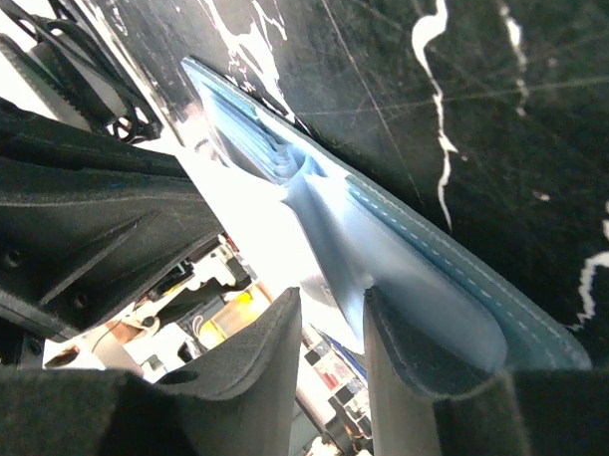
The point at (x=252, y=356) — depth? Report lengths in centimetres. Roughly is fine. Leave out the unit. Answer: 8
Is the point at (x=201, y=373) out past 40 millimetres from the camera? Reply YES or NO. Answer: YES
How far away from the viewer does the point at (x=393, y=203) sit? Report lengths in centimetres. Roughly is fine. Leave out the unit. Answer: 9
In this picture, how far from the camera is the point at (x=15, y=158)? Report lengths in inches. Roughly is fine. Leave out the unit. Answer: 6
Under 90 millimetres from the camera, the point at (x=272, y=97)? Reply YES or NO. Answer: NO
